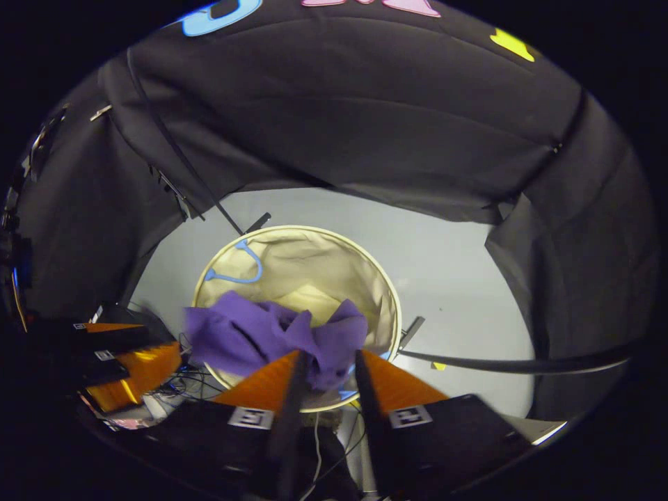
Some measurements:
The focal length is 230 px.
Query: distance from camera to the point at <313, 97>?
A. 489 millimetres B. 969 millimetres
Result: A. 489 millimetres
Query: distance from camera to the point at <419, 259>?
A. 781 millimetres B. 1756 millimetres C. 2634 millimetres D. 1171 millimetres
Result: A. 781 millimetres
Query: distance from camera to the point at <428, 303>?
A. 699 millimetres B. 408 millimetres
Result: A. 699 millimetres
